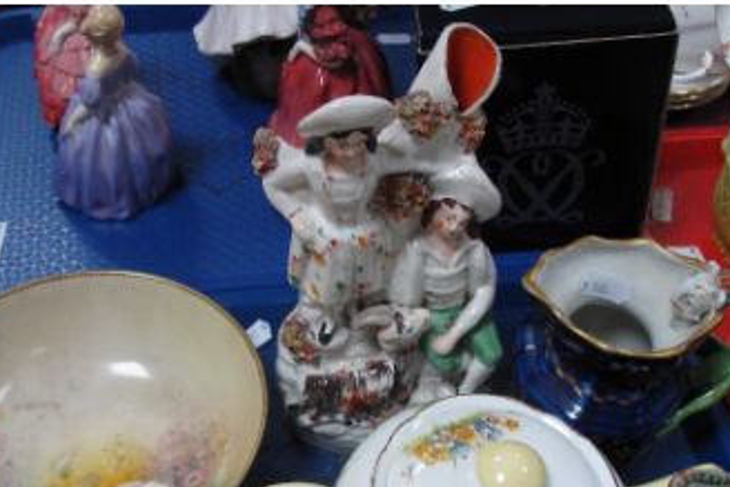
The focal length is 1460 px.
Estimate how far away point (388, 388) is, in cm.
78.2
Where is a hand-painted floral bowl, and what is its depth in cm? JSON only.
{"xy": [79, 419], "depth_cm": 82.4}
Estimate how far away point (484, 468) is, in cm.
63.6
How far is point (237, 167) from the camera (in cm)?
99.0
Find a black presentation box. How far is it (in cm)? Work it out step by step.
Pixel: (570, 116)
Opposite edges: (568, 7), (573, 239)
Span in pixels = √((573 − 568)² + (239 − 7)²) = 232 px
Physical span ≈ 13.2 cm
Depth = focal length × physical span ÷ span in pixels = 1460 × 13.2 ÷ 232 = 83.1 cm
